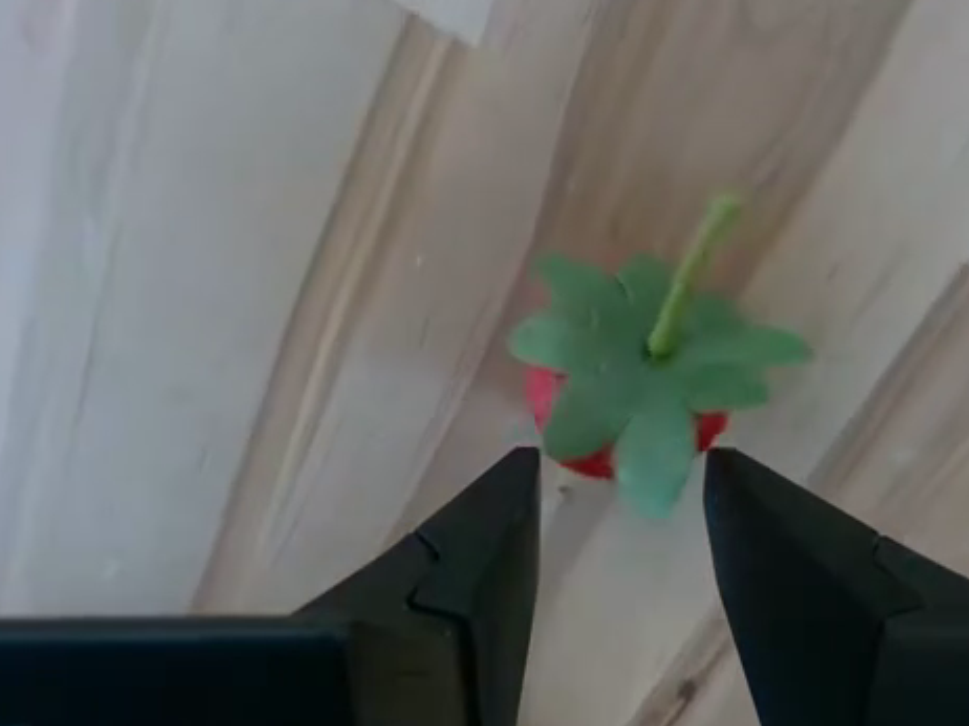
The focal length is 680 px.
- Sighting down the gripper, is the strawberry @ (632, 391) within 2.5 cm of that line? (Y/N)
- Y
